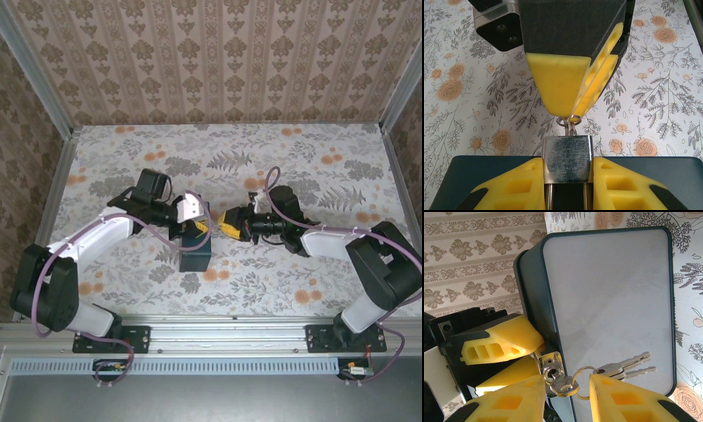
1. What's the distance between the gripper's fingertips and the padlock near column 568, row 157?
0.3 in
